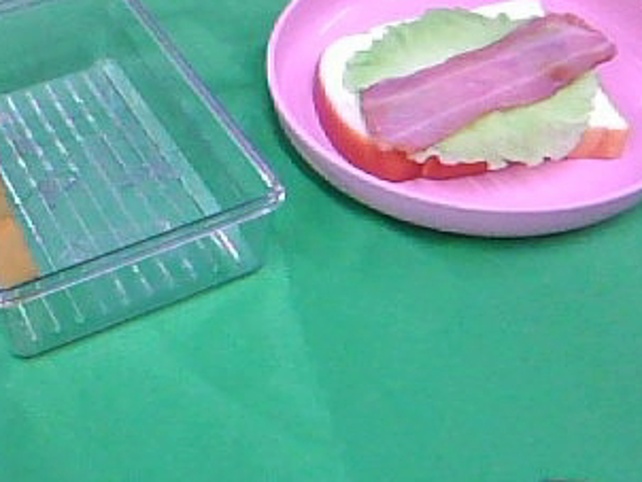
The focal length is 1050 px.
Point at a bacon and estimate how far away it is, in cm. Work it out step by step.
Pixel: (419, 109)
Edges: (369, 129), (601, 34)
Apparent size = √((601 − 369)² + (129 − 34)²) = 251 px
Physical size ≈ 12.8 cm
Depth = focal length × physical size / apparent size = 1050 × 12.8 / 251 = 53.5 cm
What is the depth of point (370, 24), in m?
0.57
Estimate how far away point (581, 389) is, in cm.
42.7
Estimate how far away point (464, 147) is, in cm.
48.8
